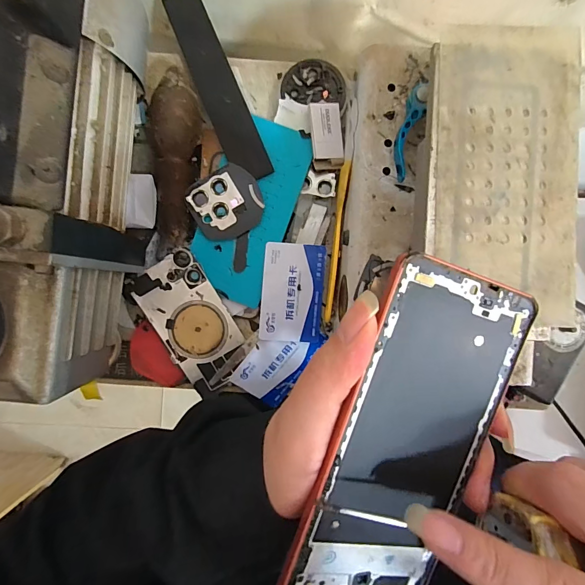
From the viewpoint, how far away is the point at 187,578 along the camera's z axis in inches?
6.61

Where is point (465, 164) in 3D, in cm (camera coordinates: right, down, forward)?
(9.8, -7.2, 20.2)

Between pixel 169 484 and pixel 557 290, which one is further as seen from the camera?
pixel 557 290

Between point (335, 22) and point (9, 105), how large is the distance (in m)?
0.305

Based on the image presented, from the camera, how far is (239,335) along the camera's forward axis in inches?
12.80

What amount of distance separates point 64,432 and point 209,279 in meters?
1.409

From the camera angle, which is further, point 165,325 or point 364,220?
point 165,325

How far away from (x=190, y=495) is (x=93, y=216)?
17.5 centimetres

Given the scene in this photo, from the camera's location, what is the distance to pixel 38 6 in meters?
0.173

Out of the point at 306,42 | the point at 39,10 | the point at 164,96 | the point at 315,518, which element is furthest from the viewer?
the point at 306,42

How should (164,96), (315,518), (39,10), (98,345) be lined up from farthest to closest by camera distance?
1. (164,96)
2. (98,345)
3. (39,10)
4. (315,518)

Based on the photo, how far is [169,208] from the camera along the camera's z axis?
1.004 feet

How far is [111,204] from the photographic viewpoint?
0.800ft

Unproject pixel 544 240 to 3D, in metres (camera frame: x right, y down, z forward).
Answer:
(0.143, -0.029, 0.203)

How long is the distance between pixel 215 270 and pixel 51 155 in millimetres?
147

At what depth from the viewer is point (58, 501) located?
229 mm

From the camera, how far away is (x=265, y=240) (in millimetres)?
315

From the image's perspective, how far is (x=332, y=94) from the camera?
32.6cm

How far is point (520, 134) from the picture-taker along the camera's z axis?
0.202 metres

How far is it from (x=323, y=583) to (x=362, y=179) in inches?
9.22

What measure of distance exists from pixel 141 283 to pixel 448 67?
27.4cm

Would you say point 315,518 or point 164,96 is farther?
point 164,96

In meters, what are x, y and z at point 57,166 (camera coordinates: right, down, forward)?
(-0.130, -0.070, 0.198)
